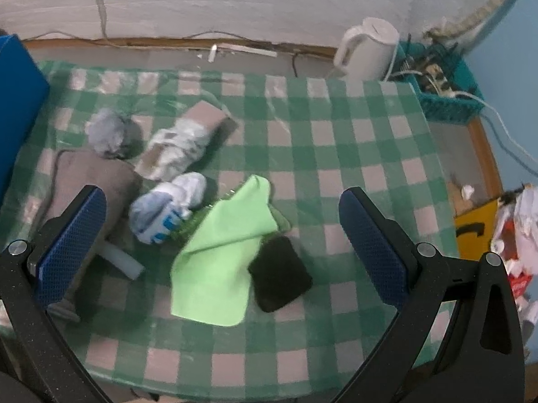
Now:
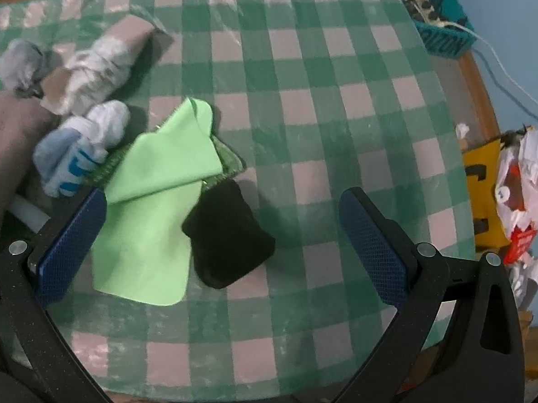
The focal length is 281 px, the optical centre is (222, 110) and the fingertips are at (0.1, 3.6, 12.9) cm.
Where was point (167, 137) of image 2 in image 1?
[237, 204]
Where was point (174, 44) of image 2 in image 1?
[238, 129]
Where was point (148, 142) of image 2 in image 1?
[223, 206]
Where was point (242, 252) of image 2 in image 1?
[292, 284]
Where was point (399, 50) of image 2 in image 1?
[409, 136]
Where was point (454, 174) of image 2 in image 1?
[445, 232]
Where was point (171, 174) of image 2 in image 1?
[239, 230]
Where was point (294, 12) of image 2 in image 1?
[330, 105]
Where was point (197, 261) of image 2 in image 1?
[254, 292]
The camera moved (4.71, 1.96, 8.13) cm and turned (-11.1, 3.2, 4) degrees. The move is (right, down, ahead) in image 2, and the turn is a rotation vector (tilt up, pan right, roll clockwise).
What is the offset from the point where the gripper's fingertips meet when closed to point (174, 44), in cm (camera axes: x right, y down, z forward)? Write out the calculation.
In image 1: (238, 129)
Lens distortion: small
With the camera's turn undone = (238, 129) rotated by (11.1, -3.2, -4) degrees = (222, 74)
Parallax in x = 222 - 174 = 48 px
Pixels from centre = 222 - 222 = 0 px
Depth = (focal length * move right - pixels from centre * move ahead) / parallax = (281 * 4.71 - 0 * 8.13) / 48 = (1323.51 - 0) / 48 = 1323.51 / 48 = 27.6 cm
Right of the camera ≈ -4.8 cm
Down from the camera ≈ -6.6 cm
Offset = (right, down, depth) - fingertips = (-4.8, -6.6, 27.6) - (0.1, 3.6, 12.9) = (-4.9, -10.2, 14.7) cm
Would closing now pinch that exact spot? no
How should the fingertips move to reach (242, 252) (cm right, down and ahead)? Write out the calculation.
In image 1: (292, 284)
Lens distortion: too large to triangulate
Depth ≈ 15.7 cm
Right of the camera ≈ 1.2 cm
Down from the camera ≈ 8.8 cm
Offset = (right, down, depth) - fingertips = (1.2, 8.8, 15.7) - (0.1, 3.6, 12.9) = (1.1, 5.2, 2.8) cm
Would closing now pinch that exact spot? no
